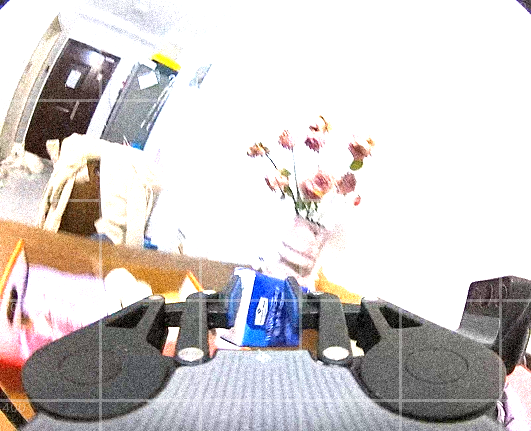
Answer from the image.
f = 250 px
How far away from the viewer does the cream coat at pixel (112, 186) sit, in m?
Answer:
0.909
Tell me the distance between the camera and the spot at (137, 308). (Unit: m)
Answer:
0.086
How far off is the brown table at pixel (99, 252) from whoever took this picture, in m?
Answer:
0.472
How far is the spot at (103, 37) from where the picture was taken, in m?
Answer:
2.645
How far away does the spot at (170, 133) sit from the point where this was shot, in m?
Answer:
2.096
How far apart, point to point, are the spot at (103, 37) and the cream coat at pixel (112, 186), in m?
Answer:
4.041
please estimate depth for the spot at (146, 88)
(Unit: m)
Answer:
2.304
